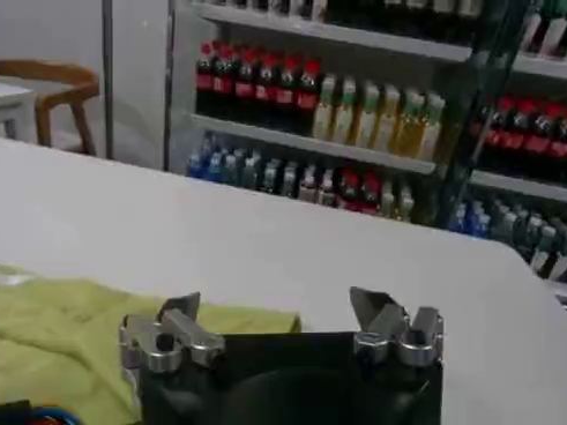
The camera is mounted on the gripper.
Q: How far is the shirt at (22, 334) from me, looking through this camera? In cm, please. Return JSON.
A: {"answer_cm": 30.6}
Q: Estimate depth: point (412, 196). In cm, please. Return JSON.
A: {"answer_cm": 146.0}
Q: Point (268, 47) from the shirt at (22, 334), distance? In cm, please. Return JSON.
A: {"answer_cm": 146.4}
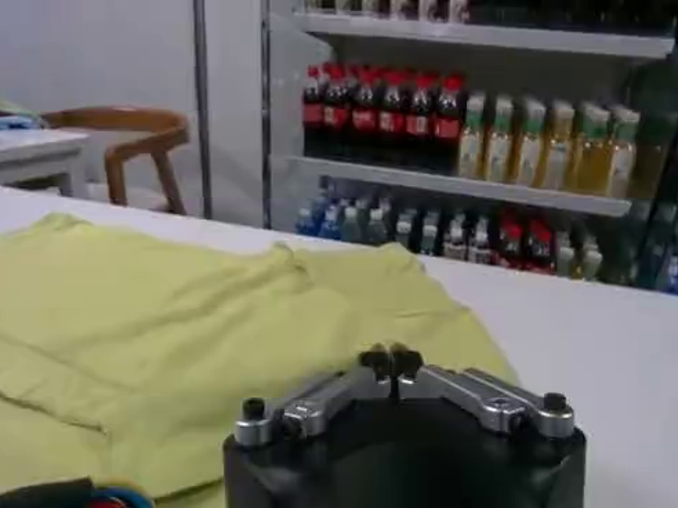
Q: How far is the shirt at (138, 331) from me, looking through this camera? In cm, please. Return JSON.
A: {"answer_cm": 34.8}
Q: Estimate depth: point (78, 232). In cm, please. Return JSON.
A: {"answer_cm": 52.7}
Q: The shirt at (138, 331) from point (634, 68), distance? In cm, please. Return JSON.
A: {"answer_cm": 140.5}
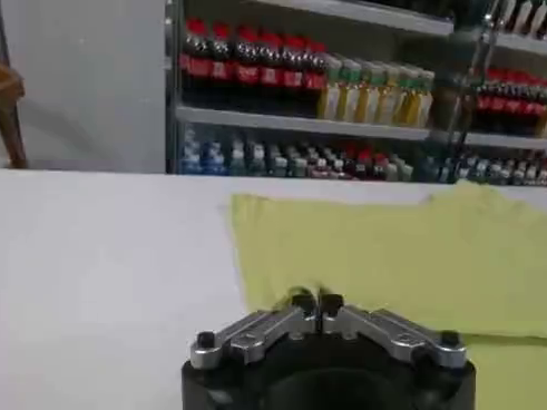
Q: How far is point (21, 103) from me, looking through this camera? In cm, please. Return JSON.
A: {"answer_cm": 155.5}
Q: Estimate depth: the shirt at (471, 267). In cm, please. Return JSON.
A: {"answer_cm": 34.1}
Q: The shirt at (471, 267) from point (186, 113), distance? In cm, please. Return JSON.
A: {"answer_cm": 97.0}
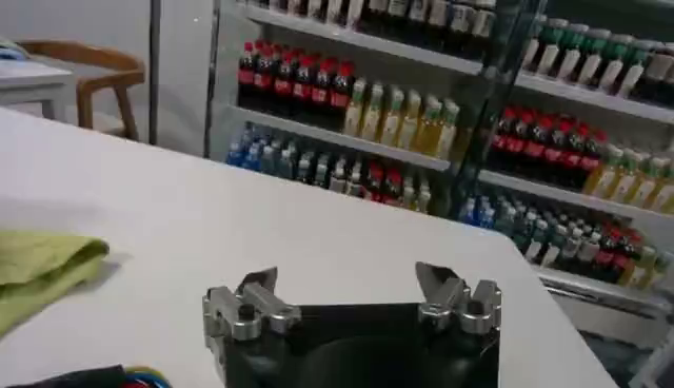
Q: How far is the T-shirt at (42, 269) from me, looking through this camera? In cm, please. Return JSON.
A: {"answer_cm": 33.0}
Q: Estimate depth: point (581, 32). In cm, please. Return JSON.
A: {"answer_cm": 114.9}
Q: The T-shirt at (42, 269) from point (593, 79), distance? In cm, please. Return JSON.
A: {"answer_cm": 155.4}
